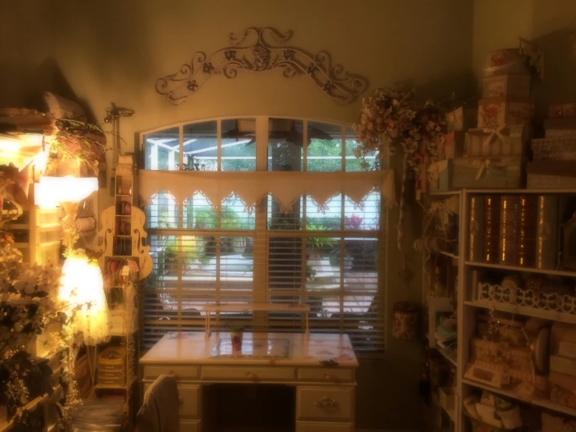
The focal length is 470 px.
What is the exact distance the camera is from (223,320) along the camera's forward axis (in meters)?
3.52

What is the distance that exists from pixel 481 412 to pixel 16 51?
3.48 meters

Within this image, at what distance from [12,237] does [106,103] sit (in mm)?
1349

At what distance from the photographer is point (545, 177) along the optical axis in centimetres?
224

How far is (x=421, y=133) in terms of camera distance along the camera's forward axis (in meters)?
3.10

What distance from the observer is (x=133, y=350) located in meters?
3.35

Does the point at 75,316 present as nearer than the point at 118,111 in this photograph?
Yes

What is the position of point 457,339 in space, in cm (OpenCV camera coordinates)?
(94, 68, 262)

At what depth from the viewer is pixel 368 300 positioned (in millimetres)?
3500

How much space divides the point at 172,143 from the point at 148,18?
0.91m

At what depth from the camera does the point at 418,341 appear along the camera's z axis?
3.42 metres

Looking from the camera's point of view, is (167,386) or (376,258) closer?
(167,386)

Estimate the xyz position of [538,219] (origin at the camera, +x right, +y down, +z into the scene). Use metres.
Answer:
(1.19, 0.02, 2.24)

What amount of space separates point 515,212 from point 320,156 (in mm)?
1511

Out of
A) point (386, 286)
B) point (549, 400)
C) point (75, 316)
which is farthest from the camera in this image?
point (386, 286)

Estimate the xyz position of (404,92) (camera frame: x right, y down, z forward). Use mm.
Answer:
(796, -841, 3223)

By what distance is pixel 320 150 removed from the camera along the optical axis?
3490 mm

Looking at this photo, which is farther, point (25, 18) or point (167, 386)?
point (25, 18)

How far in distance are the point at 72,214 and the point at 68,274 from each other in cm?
40

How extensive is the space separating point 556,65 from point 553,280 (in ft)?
3.68

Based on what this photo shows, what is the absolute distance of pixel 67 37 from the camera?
3.45 meters

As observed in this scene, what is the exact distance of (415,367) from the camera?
344 cm

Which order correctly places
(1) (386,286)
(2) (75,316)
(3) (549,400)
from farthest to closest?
(1) (386,286), (2) (75,316), (3) (549,400)
